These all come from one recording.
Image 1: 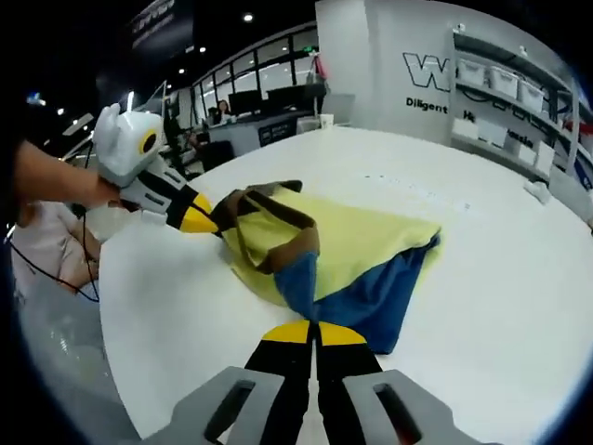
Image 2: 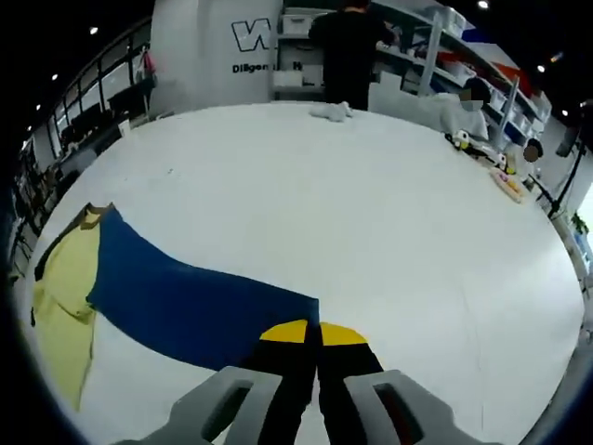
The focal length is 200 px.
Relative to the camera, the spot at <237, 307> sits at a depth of 15.7 cm.
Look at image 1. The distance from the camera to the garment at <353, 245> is 23.8 cm.
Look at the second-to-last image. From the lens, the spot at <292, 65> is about 283.4 cm away.
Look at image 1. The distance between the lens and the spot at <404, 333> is 14.4 cm.
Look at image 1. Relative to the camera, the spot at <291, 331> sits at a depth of 8.8 cm.
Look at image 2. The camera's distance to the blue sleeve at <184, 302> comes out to 16.1 cm.
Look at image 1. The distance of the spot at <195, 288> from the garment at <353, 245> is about 21.2 cm.
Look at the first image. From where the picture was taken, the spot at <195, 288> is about 22.3 cm away.
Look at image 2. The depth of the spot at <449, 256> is 21.9 cm.
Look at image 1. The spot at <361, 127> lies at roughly 217.7 cm from the camera.
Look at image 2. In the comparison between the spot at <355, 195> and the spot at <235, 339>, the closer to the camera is the spot at <235, 339>.
